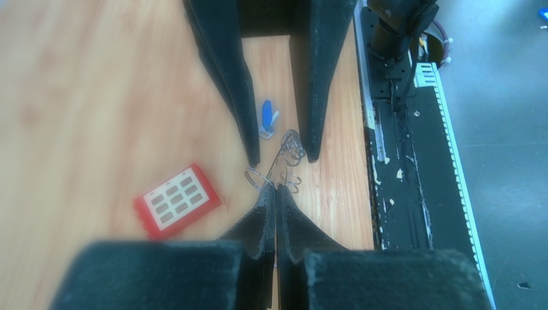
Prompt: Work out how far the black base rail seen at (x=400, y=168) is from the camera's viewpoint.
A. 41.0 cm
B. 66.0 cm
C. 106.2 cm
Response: A

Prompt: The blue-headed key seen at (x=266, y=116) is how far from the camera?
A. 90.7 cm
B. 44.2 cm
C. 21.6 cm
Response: B

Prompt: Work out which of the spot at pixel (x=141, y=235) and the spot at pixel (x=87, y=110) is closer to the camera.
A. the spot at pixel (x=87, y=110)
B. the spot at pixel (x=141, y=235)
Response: B

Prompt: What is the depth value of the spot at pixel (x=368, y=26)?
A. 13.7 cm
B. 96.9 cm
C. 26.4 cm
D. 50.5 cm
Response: D

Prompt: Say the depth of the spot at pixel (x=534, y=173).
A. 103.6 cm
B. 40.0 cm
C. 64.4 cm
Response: B

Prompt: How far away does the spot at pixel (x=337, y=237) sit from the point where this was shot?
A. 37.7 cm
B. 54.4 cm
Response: A

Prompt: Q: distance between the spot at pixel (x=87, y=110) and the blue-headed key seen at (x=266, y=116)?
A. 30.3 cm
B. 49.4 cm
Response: A

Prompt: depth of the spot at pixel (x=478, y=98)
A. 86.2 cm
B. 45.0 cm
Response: B

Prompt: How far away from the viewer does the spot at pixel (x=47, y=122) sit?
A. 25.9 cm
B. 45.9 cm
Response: B

